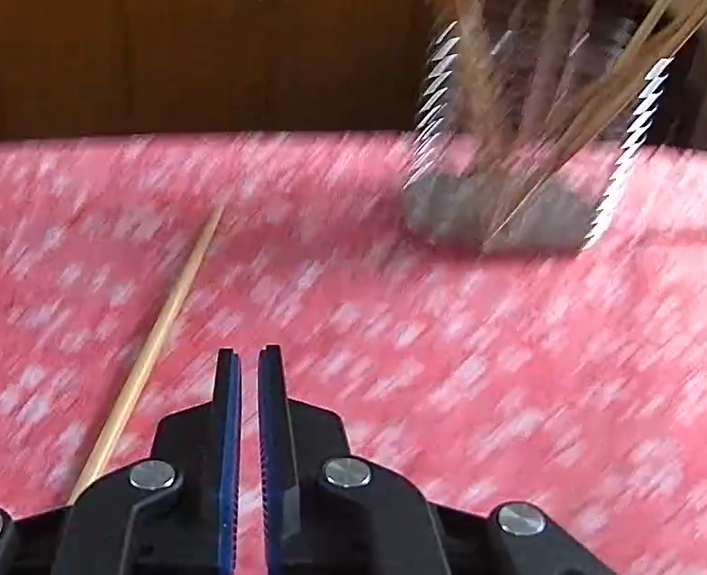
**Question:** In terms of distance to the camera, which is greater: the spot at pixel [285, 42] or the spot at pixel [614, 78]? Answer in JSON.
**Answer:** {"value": "spot at pixel [285, 42]"}

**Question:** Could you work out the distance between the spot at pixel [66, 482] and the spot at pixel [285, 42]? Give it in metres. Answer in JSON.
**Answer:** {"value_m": 1.326}

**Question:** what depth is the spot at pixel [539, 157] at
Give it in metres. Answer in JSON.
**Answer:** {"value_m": 0.307}

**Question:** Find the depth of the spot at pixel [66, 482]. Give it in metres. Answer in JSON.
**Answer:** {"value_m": 0.184}

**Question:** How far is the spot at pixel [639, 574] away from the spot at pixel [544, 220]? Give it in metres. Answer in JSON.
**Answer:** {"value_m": 0.225}

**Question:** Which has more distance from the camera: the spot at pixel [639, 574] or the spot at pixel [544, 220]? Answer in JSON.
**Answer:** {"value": "spot at pixel [544, 220]"}

